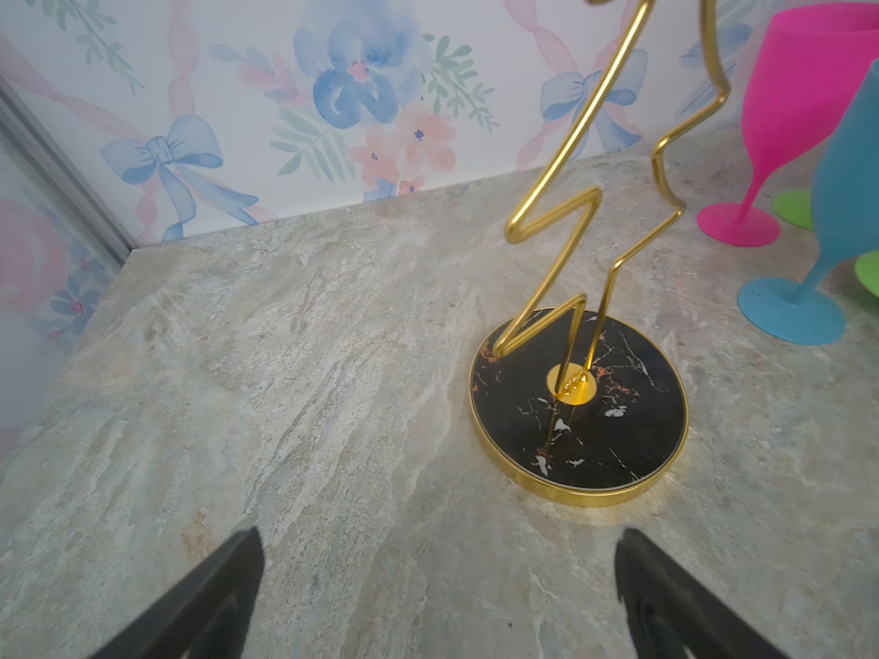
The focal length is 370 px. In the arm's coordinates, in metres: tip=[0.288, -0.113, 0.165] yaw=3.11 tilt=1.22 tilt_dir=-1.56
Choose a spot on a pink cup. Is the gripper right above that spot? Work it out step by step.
Pink cup: pixel (824, 42)
Where the gripper would land: (464, 639)
Offset right in the picture ≈ 0.284 m
Offset up in the picture ≈ 0.298 m
Picture right, in the arm's axes = (cos(yaw), sin(yaw)) = (cos(3.11), sin(3.11)) = (-1.000, 0.032)
Picture up, in the arm's axes = (-sin(yaw), cos(yaw)) = (-0.032, -1.000)
Move = offset right × picture right + offset up × picture up = 0.284 × (-1.000, 0.032) + 0.298 × (-0.032, -1.000) = (-0.294, -0.289) m
Goal = tip + move = (0.288, -0.113) + (-0.294, -0.289) = (-0.006, -0.402) m
Distance to move = √((-0.294)² + (-0.289)²) = 0.412 m
Lined up (within 0.02 m)? 0.412 ≥ 0.02, so no
